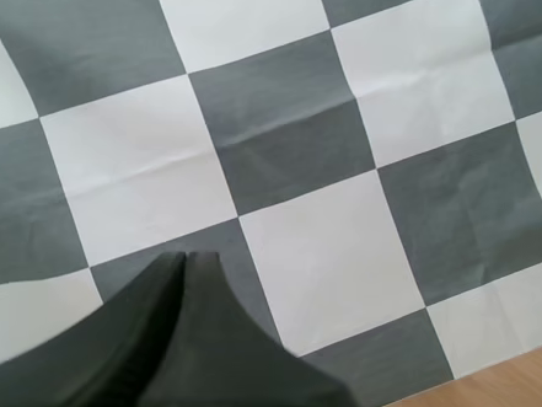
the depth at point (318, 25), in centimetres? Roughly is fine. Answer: Around 48 centimeters.
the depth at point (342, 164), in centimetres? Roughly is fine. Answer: Around 50 centimeters.
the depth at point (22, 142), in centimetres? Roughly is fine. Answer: Around 45 centimeters.
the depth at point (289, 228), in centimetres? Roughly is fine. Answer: Around 50 centimeters.
